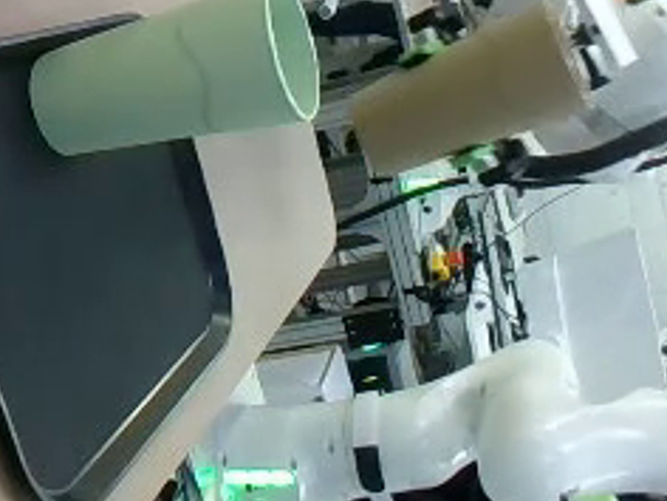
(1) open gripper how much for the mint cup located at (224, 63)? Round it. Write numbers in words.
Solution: Seven centimetres.
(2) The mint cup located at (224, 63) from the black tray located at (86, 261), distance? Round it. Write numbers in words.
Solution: Sixteen centimetres.
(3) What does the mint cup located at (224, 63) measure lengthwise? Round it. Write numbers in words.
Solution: Seventeen centimetres.
